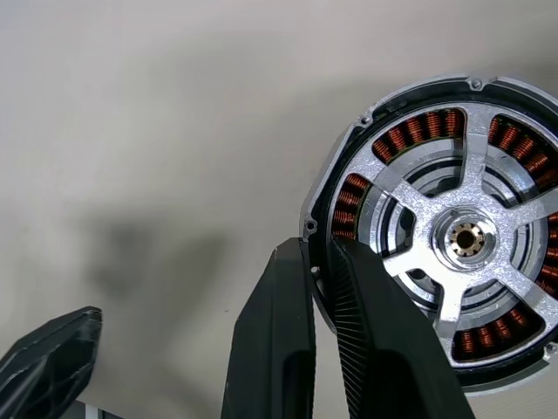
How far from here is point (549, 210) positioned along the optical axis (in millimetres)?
89

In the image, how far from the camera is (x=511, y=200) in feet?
0.31

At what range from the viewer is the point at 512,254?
0.302 ft

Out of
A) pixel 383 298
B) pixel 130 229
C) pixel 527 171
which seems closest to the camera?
pixel 383 298

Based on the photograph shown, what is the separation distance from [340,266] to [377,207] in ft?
0.08

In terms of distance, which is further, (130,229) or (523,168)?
(130,229)

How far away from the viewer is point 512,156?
0.303ft

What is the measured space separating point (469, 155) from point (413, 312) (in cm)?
4.8

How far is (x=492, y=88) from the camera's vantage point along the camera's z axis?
0.09 m

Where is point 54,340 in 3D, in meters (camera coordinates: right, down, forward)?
(-0.090, 0.053, 0.138)

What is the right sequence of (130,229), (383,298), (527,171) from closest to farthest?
(383,298) < (527,171) < (130,229)

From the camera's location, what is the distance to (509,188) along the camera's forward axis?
9.3 cm

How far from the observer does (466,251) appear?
90 mm

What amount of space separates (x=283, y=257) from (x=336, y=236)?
0.060 feet

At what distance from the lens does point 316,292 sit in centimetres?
9.5

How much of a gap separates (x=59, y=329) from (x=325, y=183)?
0.13m

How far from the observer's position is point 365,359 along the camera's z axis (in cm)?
6.0

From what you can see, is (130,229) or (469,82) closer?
(469,82)

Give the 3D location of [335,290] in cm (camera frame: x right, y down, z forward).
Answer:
(1.5, 2.0, 8.4)

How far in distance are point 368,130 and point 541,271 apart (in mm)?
62

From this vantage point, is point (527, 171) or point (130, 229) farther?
point (130, 229)

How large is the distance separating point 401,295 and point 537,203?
0.05m

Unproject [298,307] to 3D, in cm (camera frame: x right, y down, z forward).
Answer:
(0.5, 1.9, 6.6)
